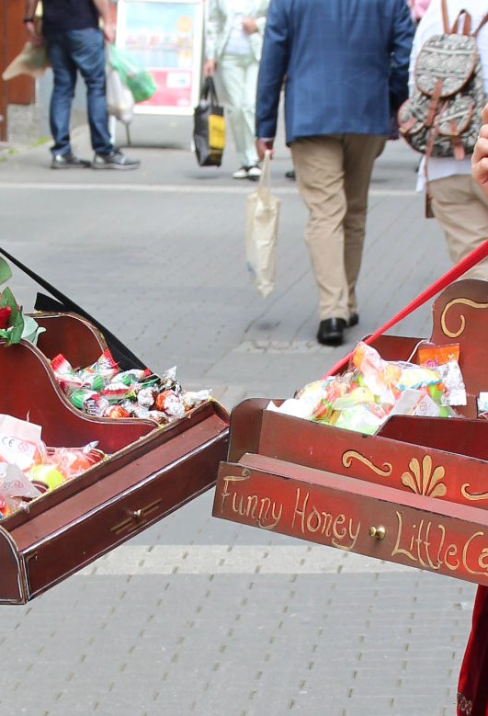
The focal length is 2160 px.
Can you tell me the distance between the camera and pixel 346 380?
297 cm

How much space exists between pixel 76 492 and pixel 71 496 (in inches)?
0.4

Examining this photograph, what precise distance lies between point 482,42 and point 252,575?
272cm

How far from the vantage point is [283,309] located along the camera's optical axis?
11.1 meters

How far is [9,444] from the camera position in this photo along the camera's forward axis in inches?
109

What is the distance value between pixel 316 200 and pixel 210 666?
15.4 ft

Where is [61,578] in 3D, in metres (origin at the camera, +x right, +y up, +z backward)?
(-0.22, -0.27, -2.62)

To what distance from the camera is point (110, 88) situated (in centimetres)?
1940

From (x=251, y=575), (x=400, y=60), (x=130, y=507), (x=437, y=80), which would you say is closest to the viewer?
(x=130, y=507)

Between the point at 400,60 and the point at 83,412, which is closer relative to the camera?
the point at 83,412

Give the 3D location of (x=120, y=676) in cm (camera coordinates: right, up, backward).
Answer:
(-33, -85, -574)

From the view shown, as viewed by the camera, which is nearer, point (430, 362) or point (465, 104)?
point (430, 362)

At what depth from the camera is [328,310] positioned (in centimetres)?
1029

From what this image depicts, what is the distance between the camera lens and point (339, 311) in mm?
10293

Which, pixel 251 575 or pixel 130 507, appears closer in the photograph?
pixel 130 507

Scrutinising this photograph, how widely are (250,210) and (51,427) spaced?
7.10 meters

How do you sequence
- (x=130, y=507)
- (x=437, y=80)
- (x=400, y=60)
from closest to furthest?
1. (x=130, y=507)
2. (x=437, y=80)
3. (x=400, y=60)

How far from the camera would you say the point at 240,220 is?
14.9m

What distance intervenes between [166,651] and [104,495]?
3.29 meters

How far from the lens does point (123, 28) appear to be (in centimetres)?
2007

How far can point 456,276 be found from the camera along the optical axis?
3176 mm

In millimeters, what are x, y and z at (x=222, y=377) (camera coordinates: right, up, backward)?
(-91, -83, -9259)

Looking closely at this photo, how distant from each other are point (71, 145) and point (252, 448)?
51.9ft
